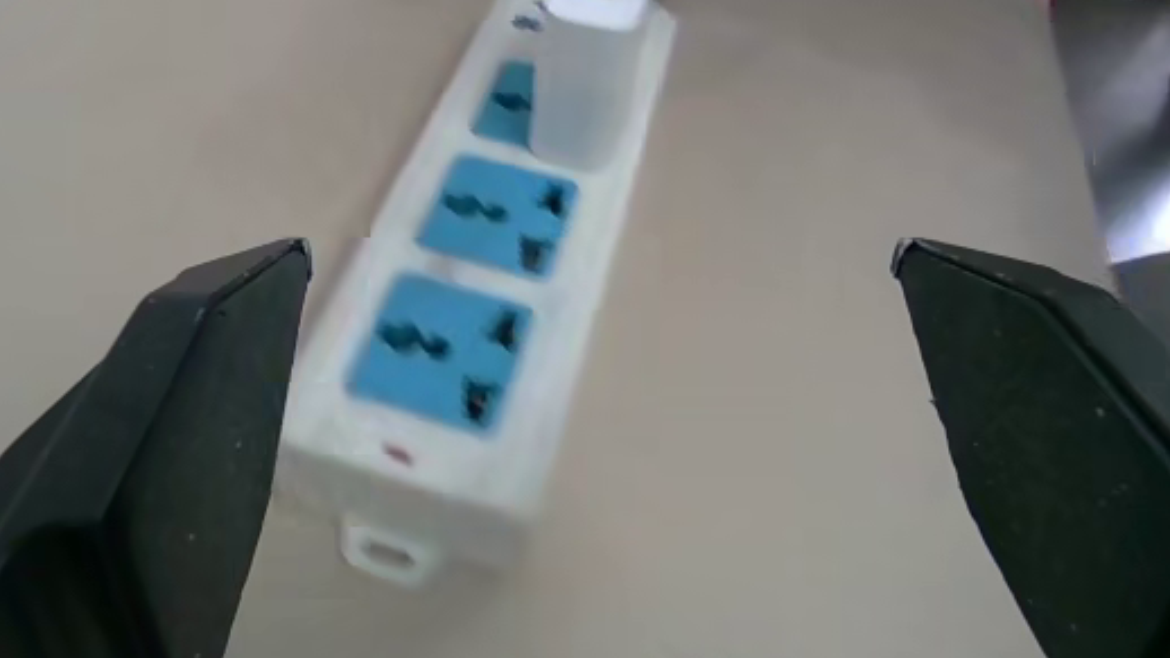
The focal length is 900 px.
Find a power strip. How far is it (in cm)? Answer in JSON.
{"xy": [437, 371], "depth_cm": 18.8}
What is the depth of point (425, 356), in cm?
19.1
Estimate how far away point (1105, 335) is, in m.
0.072
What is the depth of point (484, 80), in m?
0.252
